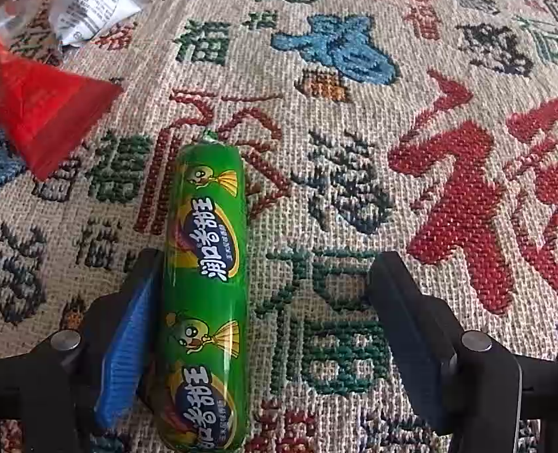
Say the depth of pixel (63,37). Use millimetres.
165 mm.
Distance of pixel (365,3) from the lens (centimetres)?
20.0 cm.
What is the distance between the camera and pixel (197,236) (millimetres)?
105 mm.
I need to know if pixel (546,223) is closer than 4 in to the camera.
No.
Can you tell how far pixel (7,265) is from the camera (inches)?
4.8 in.
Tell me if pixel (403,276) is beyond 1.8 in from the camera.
Yes.
